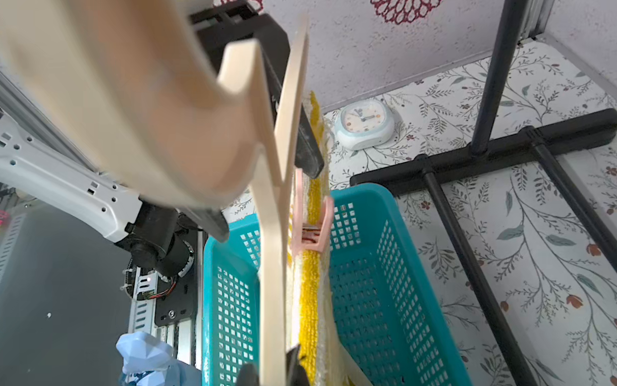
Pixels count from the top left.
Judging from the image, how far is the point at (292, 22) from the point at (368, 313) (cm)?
50.0 centimetres
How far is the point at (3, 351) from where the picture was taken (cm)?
Estimated at 55.6 centimetres.
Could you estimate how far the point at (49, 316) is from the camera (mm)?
Looks like 579 millimetres.
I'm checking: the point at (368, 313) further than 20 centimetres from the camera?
Yes.
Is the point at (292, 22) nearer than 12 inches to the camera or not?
No.
